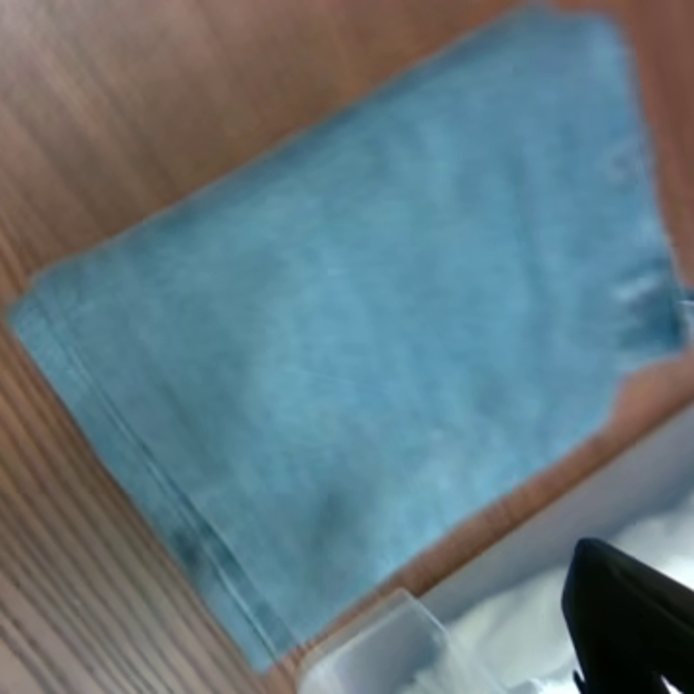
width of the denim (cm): 22
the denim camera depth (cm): 21
